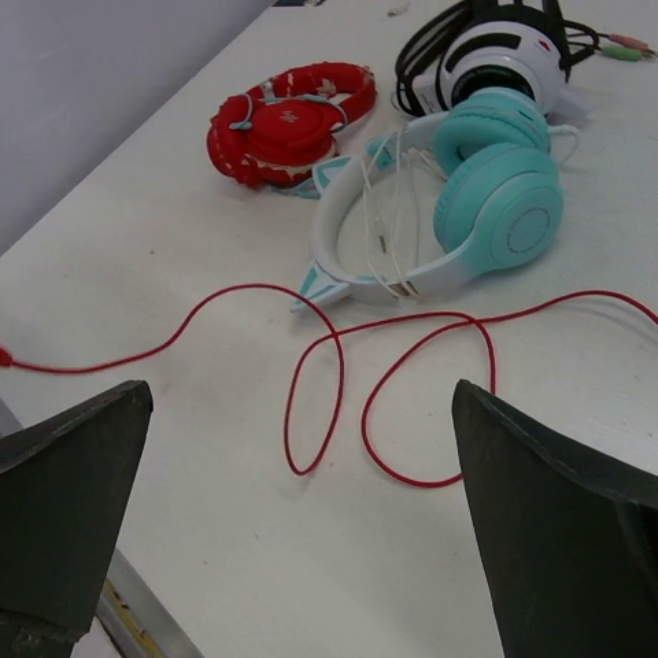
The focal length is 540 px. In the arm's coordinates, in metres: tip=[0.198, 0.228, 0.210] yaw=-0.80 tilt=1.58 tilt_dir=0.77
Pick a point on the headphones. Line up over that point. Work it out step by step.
Headphones: pixel (269, 136)
Where the gripper would land: (442, 581)
Gap right in the picture ≈ -0.094 m
Gap up in the picture ≈ 0.384 m
Picture right, in the arm's axes = (cos(yaw), sin(yaw)) = (cos(-0.80), sin(-0.80)) = (0.697, -0.717)
Picture up, in the arm's axes = (-sin(yaw), cos(yaw)) = (0.717, 0.697)
Move = gap right × picture right + gap up × picture up = -0.094 × (0.697, -0.717) + 0.384 × (0.717, 0.697) = (0.210, 0.335) m
Target = tip + move = (0.198, 0.228) + (0.210, 0.335) = (0.408, 0.563) m
Length of the move = √(0.210² + 0.335²) = 0.395 m
Already lined up (within 0.02 m)? 0.395 ≥ 0.02, so no
